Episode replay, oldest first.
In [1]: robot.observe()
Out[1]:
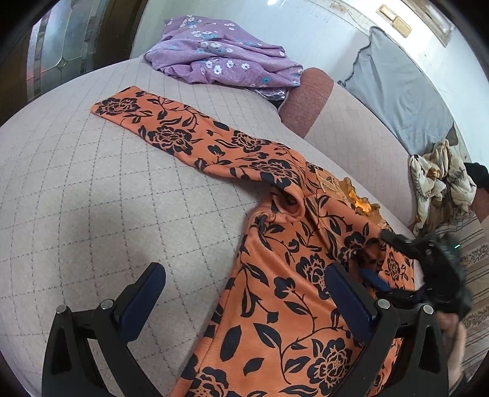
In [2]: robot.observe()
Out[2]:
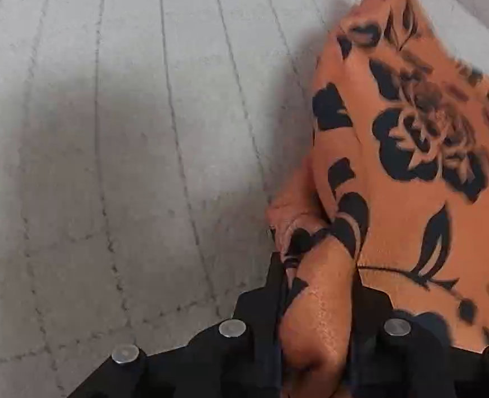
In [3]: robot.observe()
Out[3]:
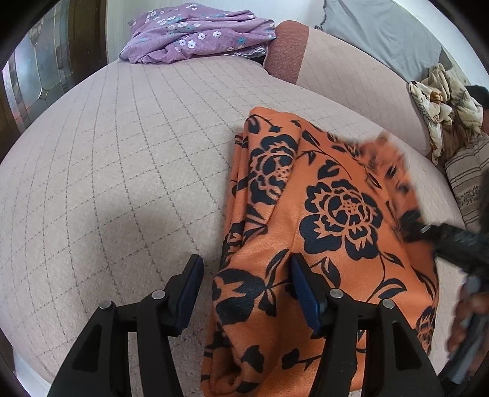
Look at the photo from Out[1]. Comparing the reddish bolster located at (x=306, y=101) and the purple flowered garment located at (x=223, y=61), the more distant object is the reddish bolster.
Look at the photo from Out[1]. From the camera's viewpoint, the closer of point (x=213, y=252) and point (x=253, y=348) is point (x=253, y=348).
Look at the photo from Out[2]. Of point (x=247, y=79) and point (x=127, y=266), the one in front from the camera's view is point (x=127, y=266).
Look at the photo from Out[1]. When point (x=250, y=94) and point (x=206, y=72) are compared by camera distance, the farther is point (x=250, y=94).
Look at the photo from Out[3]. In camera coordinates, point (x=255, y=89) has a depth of 12 inches.
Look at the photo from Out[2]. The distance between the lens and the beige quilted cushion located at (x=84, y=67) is 6 inches.
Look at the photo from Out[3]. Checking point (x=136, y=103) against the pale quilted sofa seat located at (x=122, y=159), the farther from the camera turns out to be point (x=136, y=103).
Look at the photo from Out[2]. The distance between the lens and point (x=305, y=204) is 5 inches.
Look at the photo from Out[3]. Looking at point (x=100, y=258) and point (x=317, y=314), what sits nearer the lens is point (x=317, y=314).
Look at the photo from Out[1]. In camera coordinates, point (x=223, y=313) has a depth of 5 inches.
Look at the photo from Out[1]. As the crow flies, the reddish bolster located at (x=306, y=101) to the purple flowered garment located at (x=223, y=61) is 10 inches.
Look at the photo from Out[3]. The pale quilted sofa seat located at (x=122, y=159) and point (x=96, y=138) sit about 3 inches from each other.
